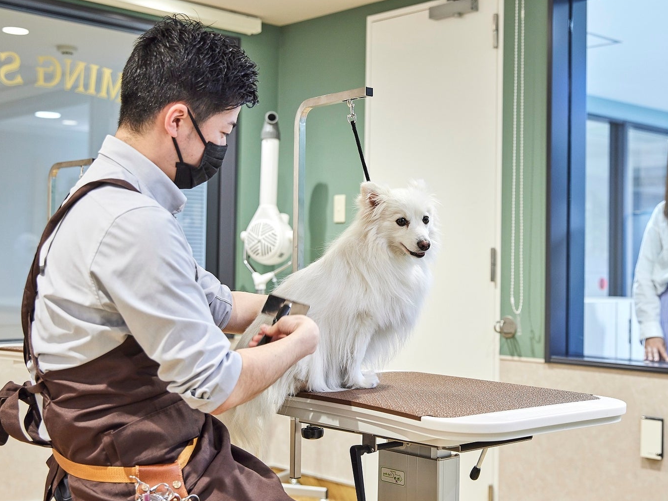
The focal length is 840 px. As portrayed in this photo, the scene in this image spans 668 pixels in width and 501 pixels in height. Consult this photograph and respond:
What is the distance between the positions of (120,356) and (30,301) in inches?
7.5

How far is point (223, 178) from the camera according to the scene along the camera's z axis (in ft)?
14.9

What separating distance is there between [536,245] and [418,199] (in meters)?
1.41

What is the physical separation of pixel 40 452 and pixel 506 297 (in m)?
2.20

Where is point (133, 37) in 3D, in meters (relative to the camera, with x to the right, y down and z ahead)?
(-1.00, -1.06, 4.25)

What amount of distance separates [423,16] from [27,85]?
186 cm

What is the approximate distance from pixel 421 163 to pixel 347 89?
76 centimetres

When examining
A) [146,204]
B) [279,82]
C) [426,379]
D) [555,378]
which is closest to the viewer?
[146,204]

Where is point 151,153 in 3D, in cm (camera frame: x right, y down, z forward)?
(-31, -17, 145)

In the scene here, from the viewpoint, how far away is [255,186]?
4641 millimetres

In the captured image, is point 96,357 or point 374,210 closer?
point 96,357

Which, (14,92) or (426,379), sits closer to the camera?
(426,379)

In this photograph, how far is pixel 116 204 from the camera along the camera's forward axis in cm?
128

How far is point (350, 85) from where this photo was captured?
4.29 m

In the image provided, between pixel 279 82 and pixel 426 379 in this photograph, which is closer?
pixel 426 379

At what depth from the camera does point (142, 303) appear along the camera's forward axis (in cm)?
123

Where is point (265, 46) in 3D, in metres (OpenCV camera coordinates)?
(-0.38, -1.13, 4.66)

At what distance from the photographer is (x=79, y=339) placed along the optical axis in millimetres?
1293

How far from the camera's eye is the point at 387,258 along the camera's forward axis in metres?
2.15

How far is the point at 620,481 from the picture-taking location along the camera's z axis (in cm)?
317

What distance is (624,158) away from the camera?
4625 mm

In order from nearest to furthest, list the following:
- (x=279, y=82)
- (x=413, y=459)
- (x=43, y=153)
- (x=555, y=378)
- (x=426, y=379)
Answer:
(x=413, y=459), (x=426, y=379), (x=555, y=378), (x=43, y=153), (x=279, y=82)

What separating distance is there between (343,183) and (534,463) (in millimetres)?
1711
